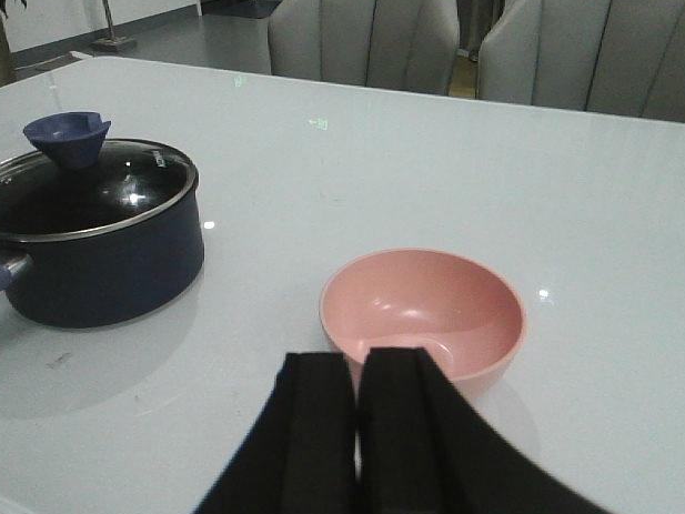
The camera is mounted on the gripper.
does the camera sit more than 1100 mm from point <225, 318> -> No.
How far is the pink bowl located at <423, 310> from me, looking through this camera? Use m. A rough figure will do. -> About 0.42 m.
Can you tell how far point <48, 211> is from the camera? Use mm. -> About 394 mm.
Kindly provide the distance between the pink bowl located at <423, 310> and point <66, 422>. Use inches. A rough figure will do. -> About 10 in.
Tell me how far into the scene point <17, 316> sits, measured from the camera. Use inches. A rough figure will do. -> About 17 in.
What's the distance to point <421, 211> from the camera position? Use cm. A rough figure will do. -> About 58 cm.
